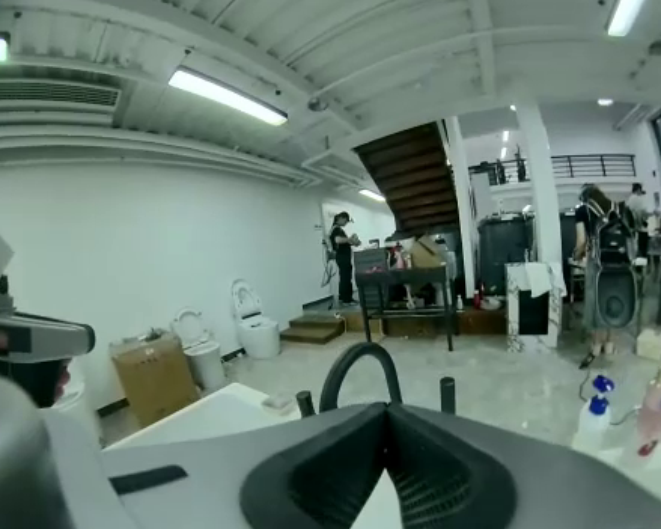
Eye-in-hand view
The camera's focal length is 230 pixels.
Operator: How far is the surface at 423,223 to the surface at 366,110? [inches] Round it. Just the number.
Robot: 93
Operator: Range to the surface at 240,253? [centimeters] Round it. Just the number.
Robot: 320
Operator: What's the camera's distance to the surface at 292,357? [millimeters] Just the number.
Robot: 2597
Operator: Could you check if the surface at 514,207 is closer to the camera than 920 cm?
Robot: Yes.
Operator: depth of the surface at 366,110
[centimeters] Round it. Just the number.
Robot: 259
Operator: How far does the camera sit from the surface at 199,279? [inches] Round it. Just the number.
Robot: 107
